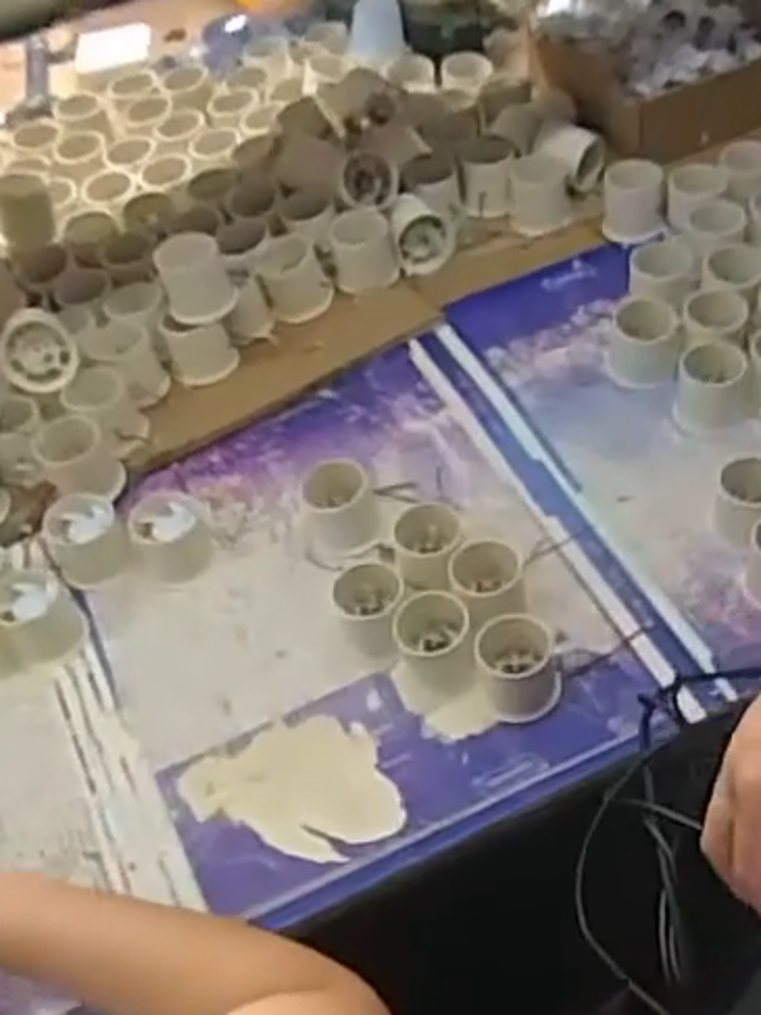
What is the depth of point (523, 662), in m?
0.761
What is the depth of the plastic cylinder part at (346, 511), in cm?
87.0
